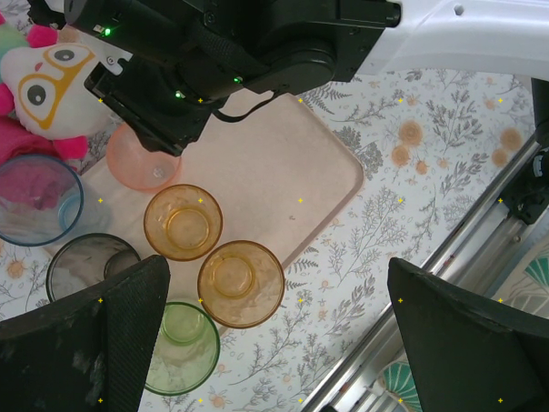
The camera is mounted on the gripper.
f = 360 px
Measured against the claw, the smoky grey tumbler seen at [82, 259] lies left.
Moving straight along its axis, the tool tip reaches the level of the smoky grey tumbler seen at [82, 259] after 121 mm.
